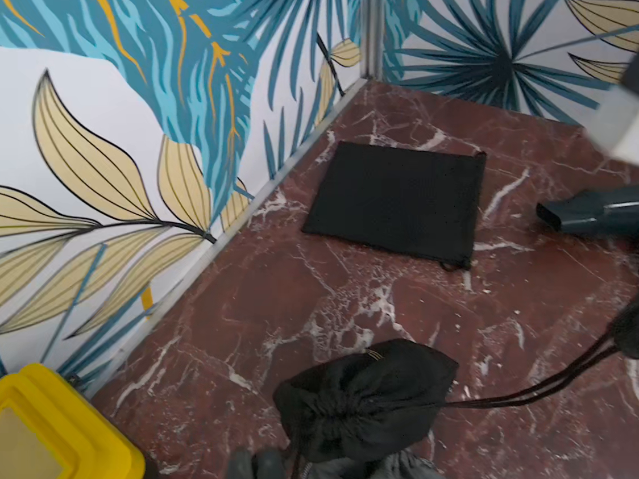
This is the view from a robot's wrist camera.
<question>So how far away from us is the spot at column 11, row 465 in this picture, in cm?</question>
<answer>27.7 cm, roughly.</answer>
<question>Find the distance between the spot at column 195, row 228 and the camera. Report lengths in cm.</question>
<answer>It's roughly 60.5 cm from the lens.</answer>
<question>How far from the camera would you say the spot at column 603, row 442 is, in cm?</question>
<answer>The camera is 44.9 cm from the spot at column 603, row 442.</answer>
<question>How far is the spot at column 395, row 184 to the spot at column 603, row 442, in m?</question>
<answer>About 0.394 m.</answer>
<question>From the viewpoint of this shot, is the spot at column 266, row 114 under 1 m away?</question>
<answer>yes</answer>
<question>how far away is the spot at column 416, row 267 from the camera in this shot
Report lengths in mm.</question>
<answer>585 mm.</answer>
